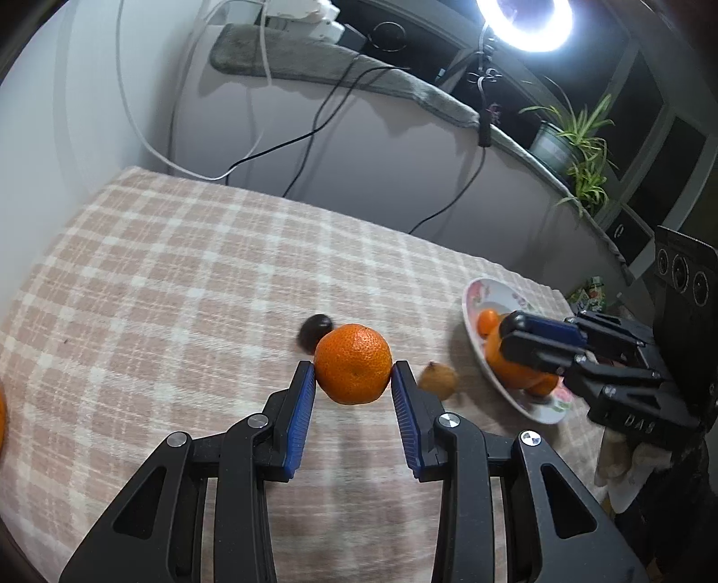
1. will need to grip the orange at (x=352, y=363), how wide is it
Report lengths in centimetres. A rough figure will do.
Somewhere near 3 cm.
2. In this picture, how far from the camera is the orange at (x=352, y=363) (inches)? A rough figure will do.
Roughly 4 in from the viewpoint.
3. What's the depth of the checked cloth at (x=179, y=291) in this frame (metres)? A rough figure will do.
That's 0.17 m.
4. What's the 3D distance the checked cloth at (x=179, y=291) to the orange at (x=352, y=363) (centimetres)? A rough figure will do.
Just about 14 cm.
